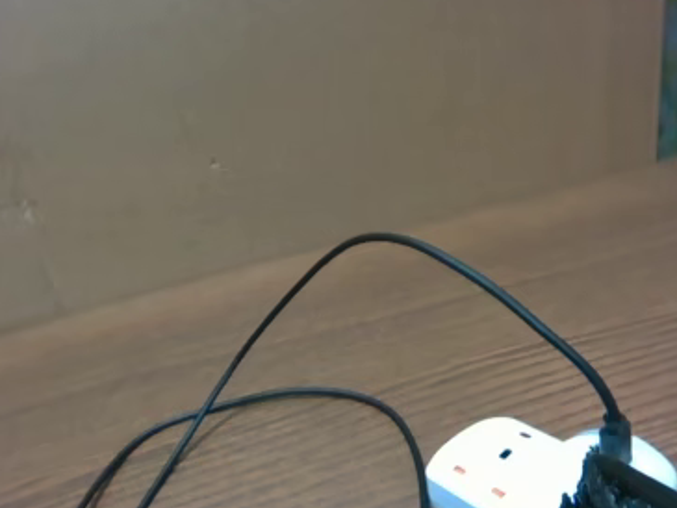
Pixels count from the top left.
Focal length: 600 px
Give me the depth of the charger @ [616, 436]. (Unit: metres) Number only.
0.251

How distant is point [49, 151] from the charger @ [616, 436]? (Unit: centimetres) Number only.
52.1

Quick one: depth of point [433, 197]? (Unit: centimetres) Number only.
65.0

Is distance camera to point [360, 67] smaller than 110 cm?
yes

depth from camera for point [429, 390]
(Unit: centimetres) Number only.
40.2

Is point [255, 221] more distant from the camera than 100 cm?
no

